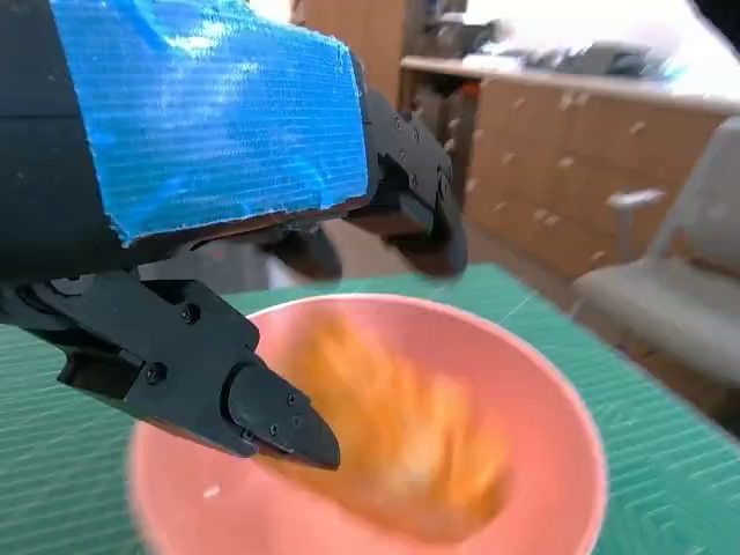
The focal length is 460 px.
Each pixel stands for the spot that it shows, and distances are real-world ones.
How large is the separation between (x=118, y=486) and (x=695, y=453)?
0.369 meters

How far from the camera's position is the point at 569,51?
2.011 m

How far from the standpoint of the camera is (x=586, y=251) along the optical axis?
5.965 ft

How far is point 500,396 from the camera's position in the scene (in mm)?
255

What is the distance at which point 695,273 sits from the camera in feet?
3.933

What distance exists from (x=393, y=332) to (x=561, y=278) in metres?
1.857

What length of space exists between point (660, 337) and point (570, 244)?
3.092 ft

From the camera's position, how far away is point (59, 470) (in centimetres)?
27.1

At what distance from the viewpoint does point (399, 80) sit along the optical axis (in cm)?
299.2

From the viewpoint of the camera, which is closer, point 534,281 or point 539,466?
point 539,466

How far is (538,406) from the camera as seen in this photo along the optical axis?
0.233 meters

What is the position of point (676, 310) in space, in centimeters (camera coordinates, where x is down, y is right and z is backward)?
(6.8, 70.0, -101.9)

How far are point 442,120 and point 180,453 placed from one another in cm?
274.4

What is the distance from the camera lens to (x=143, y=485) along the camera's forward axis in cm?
15.8

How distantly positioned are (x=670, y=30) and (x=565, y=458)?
2.051m

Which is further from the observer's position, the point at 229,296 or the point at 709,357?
the point at 709,357

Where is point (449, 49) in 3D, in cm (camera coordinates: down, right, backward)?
(-137.3, 47.9, -267.5)

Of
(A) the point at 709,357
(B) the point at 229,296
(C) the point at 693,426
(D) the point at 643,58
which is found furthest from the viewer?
(D) the point at 643,58

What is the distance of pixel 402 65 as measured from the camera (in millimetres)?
2947

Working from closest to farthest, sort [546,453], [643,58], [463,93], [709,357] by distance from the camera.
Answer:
[546,453]
[709,357]
[643,58]
[463,93]

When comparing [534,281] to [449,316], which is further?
[534,281]

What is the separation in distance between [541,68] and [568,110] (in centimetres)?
47.0

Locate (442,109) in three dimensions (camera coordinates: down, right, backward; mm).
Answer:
(-1011, 436, -2672)
